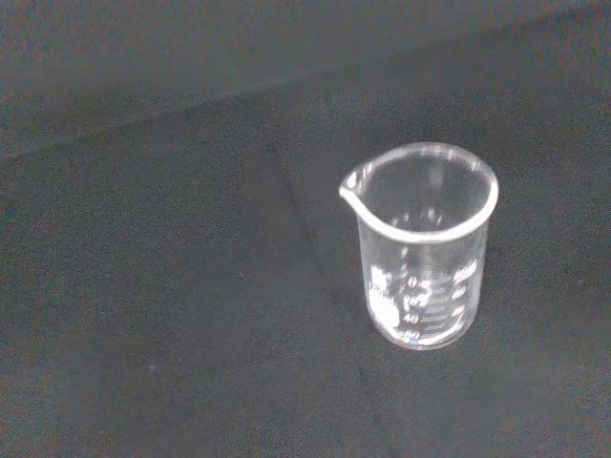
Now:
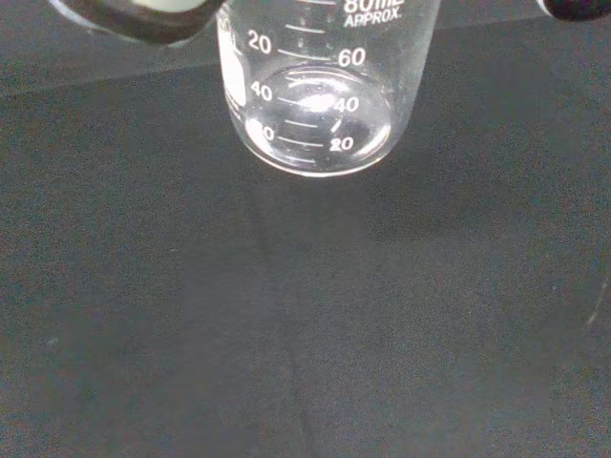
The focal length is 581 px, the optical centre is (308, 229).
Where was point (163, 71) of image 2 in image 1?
[205, 102]
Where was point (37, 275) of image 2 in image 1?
[132, 308]
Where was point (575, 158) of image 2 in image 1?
[591, 155]
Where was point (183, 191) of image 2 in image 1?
[242, 220]
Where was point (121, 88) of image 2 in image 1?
[170, 123]
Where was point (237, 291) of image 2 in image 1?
[302, 309]
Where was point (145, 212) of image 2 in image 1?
[212, 242]
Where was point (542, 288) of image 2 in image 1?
[568, 284]
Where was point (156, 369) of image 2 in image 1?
[245, 383]
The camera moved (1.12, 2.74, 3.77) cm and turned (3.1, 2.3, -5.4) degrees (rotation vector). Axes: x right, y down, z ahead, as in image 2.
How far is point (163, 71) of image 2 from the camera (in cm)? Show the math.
Same point in image 1: (205, 102)
Lens distortion: small
Corrected for the turn = (205, 102) rotated by (-3.1, -2.3, 5.4) degrees = (193, 124)
Shift in y = 124 - 71 = 53 px
Pixels from centre = 124 - 229 = -105 px
Depth = (focal length * move down - pixels from centre * move ahead) / shift = (581 * 2.74 - (-105) * 3.77) / 53 = (1591.94 - (-395.85)) / 53 = 1987.79 / 53 = 37.5 cm
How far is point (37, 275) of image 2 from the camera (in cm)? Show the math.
Same point in image 1: (132, 308)
Lens distortion: small
Corrected for the turn = (132, 308) rotated by (-3.1, -2.3, 5.4) degrees = (96, 323)
Shift in x = 96 - 37 = 59 px
Pixels from centre = 96 - 308 = -212 px
Depth = (focal length * move right - pixels from centre * move ahead) / shift = (581 * 1.12 - (-212) * 3.77) / 59 = (650.72 - (-799.24)) / 59 = 1449.96 / 59 = 24.6 cm
